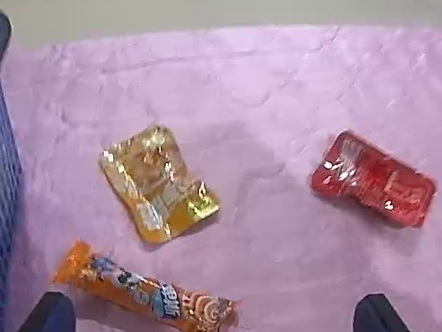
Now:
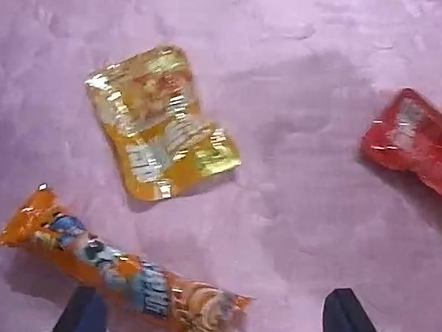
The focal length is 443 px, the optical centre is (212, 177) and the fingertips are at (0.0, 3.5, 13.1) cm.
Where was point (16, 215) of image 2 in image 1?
[63, 262]
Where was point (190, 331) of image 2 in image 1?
[198, 326]
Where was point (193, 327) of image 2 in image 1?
[199, 323]
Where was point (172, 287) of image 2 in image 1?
[182, 296]
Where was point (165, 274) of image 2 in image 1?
[175, 288]
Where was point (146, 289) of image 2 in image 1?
[164, 299]
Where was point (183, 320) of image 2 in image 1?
[192, 318]
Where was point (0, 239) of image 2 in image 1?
[54, 279]
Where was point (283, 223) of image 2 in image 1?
[257, 246]
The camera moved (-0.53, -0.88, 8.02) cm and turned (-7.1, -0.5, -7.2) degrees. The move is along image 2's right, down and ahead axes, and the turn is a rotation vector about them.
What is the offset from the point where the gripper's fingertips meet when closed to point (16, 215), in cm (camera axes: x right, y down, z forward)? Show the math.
Match in image 1: (63, 262)
Lens distortion: too large to triangulate
Estimated depth ≈ 18.3 cm
Right of the camera ≈ -8.7 cm
Down from the camera ≈ 1.7 cm
Offset = (right, down, depth) - fingertips = (-8.7, 1.7, 18.3) - (0.0, 3.5, 13.1) = (-8.7, -1.8, 5.2) cm
Would the fingertips close on that exact spot? no
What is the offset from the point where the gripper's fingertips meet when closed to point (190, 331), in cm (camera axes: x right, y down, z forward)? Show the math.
Match in image 1: (198, 326)
Lens distortion: small
Without the rotation = (198, 326) rotated by (7.1, 0.5, 7.2) degrees = (188, 265)
Parallax in y = 265 - 331 = -66 px
Pixels from centre = 265 - 177 = 88 px
Depth = (focal length × move down - pixels from centre × move ahead) / parallax = (443 × (-0.88) - 88 × 8.02) / (-66) = (-389.84 - 705.76) / (-66) = -1095.6 / (-66) = 16.6 cm
Right of the camera ≈ -0.8 cm
Down from the camera ≈ 6.1 cm
Offset = (right, down, depth) - fingertips = (-0.8, 6.1, 16.6) - (0.0, 3.5, 13.1) = (-0.8, 2.6, 3.5) cm
Would the fingertips close on that exact spot? no
